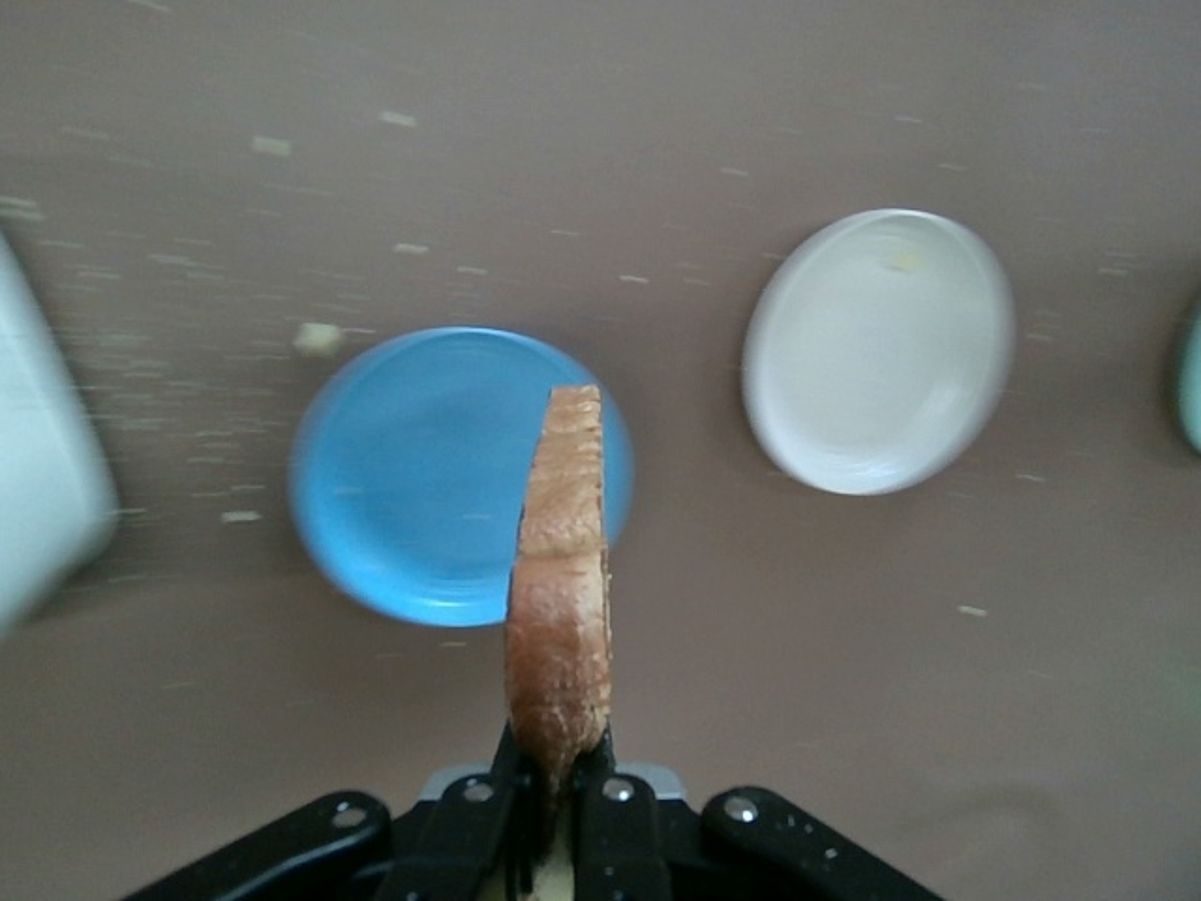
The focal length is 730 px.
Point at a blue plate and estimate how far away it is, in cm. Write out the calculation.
Position in the image: (419, 440)
Edge pixels: (368, 605), (479, 329)
Apparent span = √((479 − 368)² + (605 − 329)²) = 297 px
Actual span ≈ 18.8 cm
Depth = focal length × actual span ÷ apparent span = 730 × 18.8 ÷ 297 = 46.2 cm
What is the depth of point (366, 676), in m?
0.503
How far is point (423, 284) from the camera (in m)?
0.431
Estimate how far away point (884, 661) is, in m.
0.622
